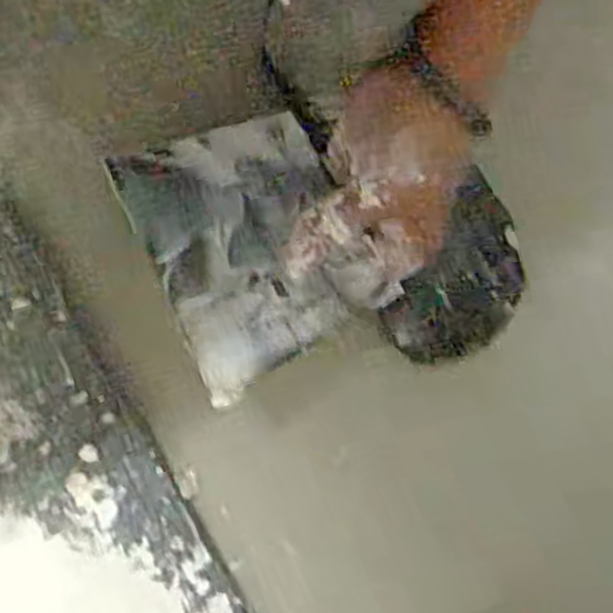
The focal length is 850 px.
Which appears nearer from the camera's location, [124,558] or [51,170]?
[124,558]

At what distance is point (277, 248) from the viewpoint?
401 mm

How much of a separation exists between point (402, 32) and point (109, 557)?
0.911ft

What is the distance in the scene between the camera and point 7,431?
43.4 centimetres

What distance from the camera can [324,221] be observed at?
1.263 ft

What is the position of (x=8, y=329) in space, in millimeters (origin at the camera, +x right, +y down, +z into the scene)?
(-155, 12, 449)

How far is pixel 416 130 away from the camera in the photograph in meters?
0.36

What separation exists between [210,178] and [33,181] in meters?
0.13

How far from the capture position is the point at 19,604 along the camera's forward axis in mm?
411

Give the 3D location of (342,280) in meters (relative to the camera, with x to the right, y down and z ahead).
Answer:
(0.017, -0.012, 0.401)

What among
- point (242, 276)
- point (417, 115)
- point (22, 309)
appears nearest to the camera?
point (417, 115)

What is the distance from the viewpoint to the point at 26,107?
0.49 metres

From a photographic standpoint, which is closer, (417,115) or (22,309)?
(417,115)

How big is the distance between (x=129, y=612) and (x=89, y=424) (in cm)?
9.1

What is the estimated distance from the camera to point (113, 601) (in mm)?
411

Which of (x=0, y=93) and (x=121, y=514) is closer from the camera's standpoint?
(x=121, y=514)

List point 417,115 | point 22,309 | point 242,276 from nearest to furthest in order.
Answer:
point 417,115 → point 242,276 → point 22,309

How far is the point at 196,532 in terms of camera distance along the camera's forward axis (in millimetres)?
422

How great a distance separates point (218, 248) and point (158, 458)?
0.11 metres

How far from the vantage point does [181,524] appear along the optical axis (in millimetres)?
421

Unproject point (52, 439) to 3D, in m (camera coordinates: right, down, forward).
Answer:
(-0.126, 0.066, 0.432)

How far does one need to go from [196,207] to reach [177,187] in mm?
16

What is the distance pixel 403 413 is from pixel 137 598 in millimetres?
161
